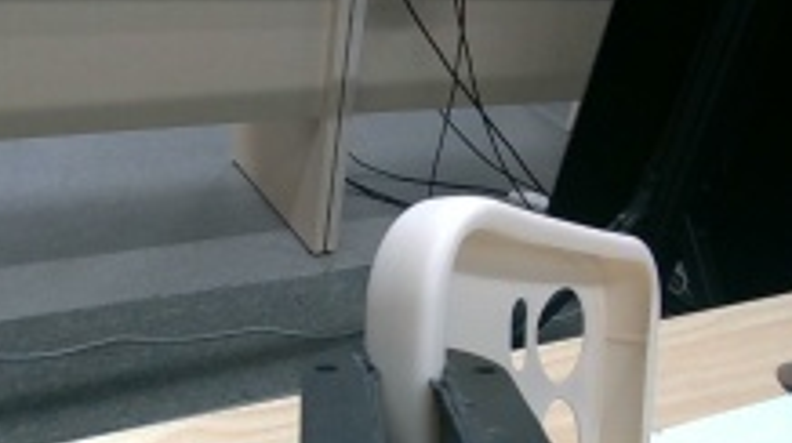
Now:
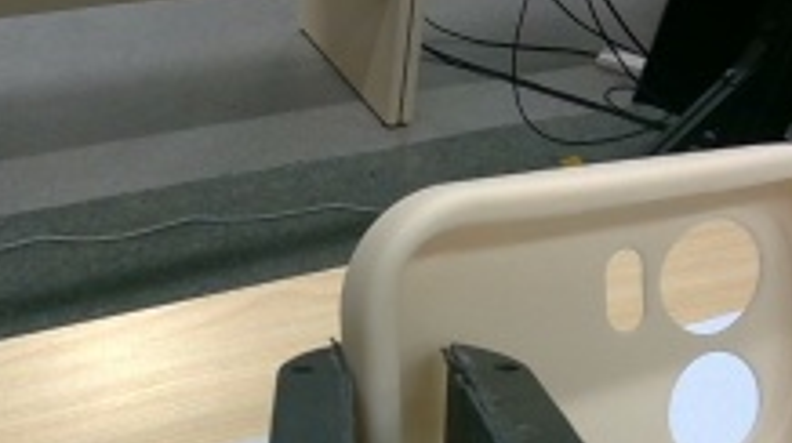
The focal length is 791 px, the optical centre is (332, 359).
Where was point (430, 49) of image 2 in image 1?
[354, 183]
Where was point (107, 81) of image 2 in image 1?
[43, 203]
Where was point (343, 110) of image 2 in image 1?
[271, 238]
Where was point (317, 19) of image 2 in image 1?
[248, 152]
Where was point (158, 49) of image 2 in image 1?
[95, 174]
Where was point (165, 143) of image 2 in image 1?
[97, 264]
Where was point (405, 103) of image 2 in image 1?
[330, 232]
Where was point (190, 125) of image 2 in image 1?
[123, 247]
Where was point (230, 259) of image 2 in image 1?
[157, 378]
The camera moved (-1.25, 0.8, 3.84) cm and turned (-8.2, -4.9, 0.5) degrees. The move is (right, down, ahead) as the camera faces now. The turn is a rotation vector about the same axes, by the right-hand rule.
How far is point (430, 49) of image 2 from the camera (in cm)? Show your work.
In image 1: (354, 183)
Lens distortion: small
Corrected for the turn = (354, 183) rotated by (8.2, 4.9, -0.5) degrees = (422, 57)
Parallax in x = 422 − 430 = -8 px, too small to triangulate
Estimated depth ≈ 190.9 cm
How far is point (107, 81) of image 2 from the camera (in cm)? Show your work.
In image 1: (43, 203)
Lens distortion: small
Corrected for the turn = (43, 203) rotated by (8.2, 4.9, -0.5) degrees = (106, 90)
Parallax in y = 90 − 81 = 9 px, too small to triangulate
Estimated depth ≈ 177.8 cm
